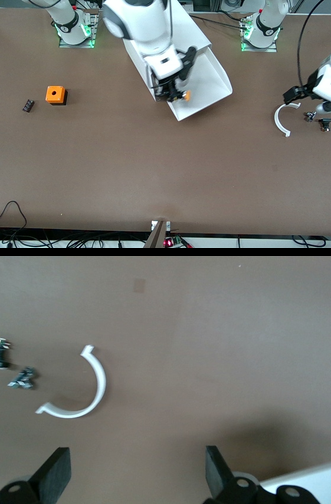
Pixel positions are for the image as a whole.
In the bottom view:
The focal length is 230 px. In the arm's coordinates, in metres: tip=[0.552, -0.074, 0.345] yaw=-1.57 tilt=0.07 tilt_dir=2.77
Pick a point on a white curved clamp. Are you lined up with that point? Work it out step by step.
White curved clamp: pixel (101, 381)
Spot straight below the gripper: (152, 369)
Gap right in the picture ~ -0.112 m
Gap up in the picture ~ -0.022 m
Picture right, in the arm's axes = (cos(yaw), sin(yaw)) = (cos(-1.57), sin(-1.57)) = (0.001, -1.000)
Picture up, in the arm's axes = (-sin(yaw), cos(yaw)) = (1.000, 0.001)
Move = gap right * picture right + gap up * picture up = -0.112 * (0.001, -1.000) + (-0.022) * (1.000, 0.001) = (-0.022, 0.112) m
Goal = tip + move = (0.552, -0.074) + (-0.022, 0.112) = (0.530, 0.038) m
Length of the move = sqrt((-0.022)**2 + 0.112**2) = 0.114 m
Lined up (within 0.02 m)? 0.114 >= 0.02, so no
